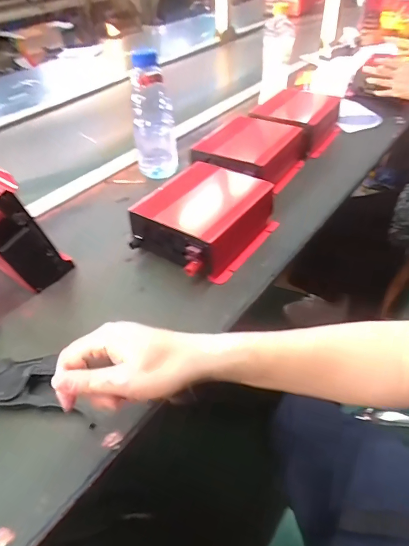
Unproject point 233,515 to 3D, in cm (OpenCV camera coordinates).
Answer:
(7.3, 60.9, 97.2)

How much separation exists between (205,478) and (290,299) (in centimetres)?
65.6

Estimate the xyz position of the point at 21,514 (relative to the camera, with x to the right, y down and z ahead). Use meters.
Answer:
(-0.153, 0.202, 0.324)

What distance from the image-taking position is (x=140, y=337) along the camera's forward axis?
31.9cm

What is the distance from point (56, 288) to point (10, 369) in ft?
0.459

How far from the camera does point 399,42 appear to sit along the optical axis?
3.816ft

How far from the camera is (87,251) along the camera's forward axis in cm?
55.8

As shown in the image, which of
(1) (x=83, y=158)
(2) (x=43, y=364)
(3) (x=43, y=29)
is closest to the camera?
(2) (x=43, y=364)

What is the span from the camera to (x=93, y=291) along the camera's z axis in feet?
1.721

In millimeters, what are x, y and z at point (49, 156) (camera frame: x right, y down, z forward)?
(-360, -272, 902)

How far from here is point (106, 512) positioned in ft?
3.089

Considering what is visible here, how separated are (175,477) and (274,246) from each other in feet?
2.353

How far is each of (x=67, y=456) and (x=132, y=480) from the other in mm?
709

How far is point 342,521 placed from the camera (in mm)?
460

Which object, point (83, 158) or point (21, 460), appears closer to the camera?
point (21, 460)

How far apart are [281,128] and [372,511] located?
637 millimetres

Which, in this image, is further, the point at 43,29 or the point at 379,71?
the point at 43,29

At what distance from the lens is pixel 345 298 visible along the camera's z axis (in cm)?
134.9

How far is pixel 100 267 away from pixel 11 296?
0.118m

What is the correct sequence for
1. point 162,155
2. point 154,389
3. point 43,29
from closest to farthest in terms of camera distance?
point 154,389 → point 162,155 → point 43,29

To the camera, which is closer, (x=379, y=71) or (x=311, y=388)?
(x=311, y=388)

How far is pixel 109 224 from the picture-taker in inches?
23.92

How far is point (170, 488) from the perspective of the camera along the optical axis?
3.208ft
